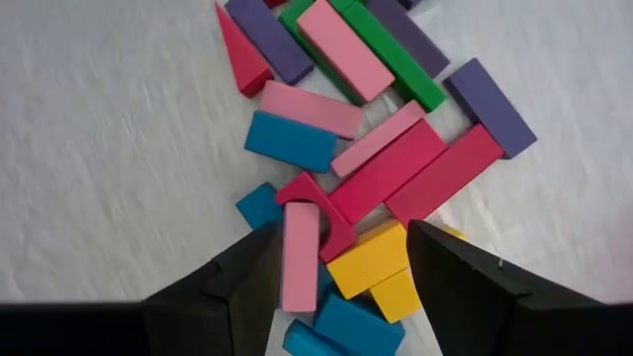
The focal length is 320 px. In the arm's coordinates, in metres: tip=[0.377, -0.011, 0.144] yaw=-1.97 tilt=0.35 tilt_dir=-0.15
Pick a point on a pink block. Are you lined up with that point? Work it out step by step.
Pink block: pixel (300, 254)
Going straight down, the gripper lands at: (346, 201)
Gap right in the picture: about -0.032 m
Gap up in the picture: about -0.036 m
Picture right, in the arm's axes = (cos(yaw), sin(yaw)) = (cos(-1.97), sin(-1.97)) = (-0.389, -0.921)
Picture up, in the arm's axes = (-sin(yaw), cos(yaw)) = (0.921, -0.389)
Move = gap right * picture right + gap up * picture up = -0.032 * (-0.389, -0.921) + (-0.036) * (0.921, -0.389) = (-0.021, 0.043) m
Goal = tip + move = (0.377, -0.011) + (-0.021, 0.043) = (0.356, 0.032) m
Distance to move = sqrt((-0.021)^2 + 0.043^2) = 0.048 m
Lined up (within 0.02 m)? 0.048 >= 0.02, so no
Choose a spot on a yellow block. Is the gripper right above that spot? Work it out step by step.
Yellow block: pixel (371, 259)
Going straight down, the gripper lands at: (346, 201)
Gap right in the picture: about 0.018 m
Gap up in the picture: about -0.040 m
Picture right, in the arm's axes = (cos(yaw), sin(yaw)) = (cos(-1.97), sin(-1.97)) = (-0.389, -0.921)
Picture up, in the arm's axes = (-sin(yaw), cos(yaw)) = (0.921, -0.389)
Move = gap right * picture right + gap up * picture up = 0.018 * (-0.389, -0.921) + (-0.040) * (0.921, -0.389) = (-0.044, -0.001) m
Goal = tip + move = (0.377, -0.011) + (-0.044, -0.001) = (0.333, -0.012) m
Distance to move = sqrt((-0.044)^2 + (-0.001)^2) = 0.044 m
Lined up (within 0.02 m)? 0.044 >= 0.02, so no
